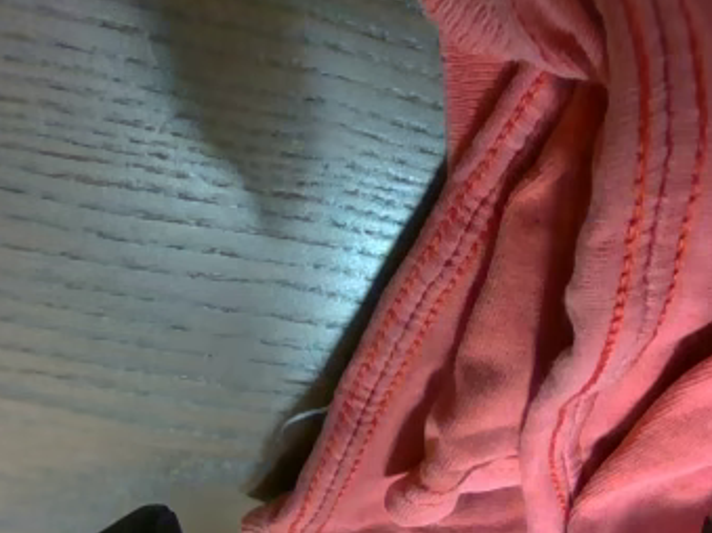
Operator: Of the two, the point at <171, 401> and the point at <435, 290>, which is closest to the camera?
Robot: the point at <435, 290>
Operator: For this image, determine the depth of the point at <597, 492>.
Robot: approx. 14.1 cm
Operator: How far off is the point at <3, 17> from whoever took this picture?
Robot: approx. 10.9 cm
